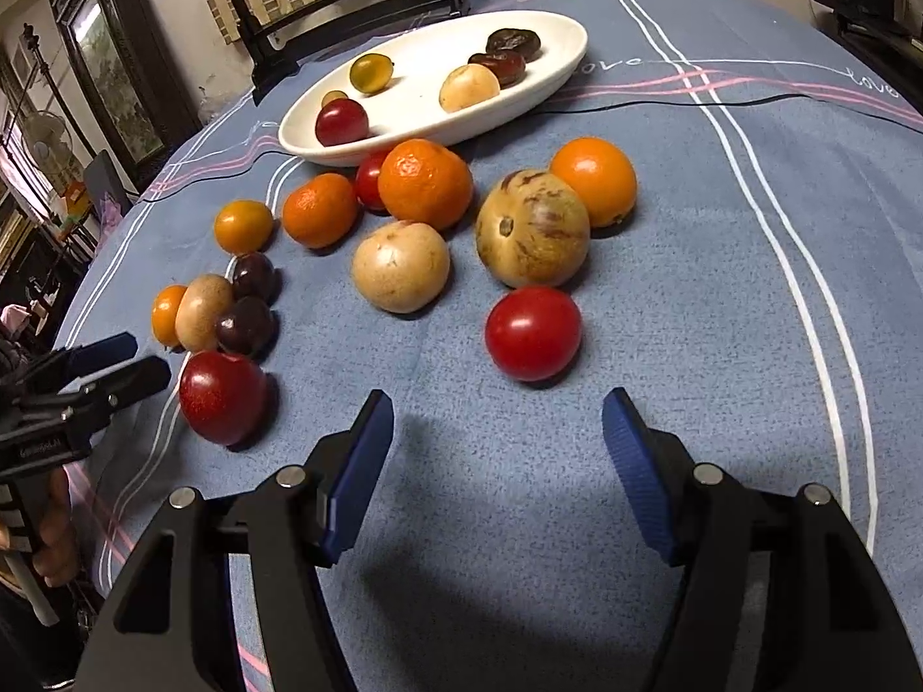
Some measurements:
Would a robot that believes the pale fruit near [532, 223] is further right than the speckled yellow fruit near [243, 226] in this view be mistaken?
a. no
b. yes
a
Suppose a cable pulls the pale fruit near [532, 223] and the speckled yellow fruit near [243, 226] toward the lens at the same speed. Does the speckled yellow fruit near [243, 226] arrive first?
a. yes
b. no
b
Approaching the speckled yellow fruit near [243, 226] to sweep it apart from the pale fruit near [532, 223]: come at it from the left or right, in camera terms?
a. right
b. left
a
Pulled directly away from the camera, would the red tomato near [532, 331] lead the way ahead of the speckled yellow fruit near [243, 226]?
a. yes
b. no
b
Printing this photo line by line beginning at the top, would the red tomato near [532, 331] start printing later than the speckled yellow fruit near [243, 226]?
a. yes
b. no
a
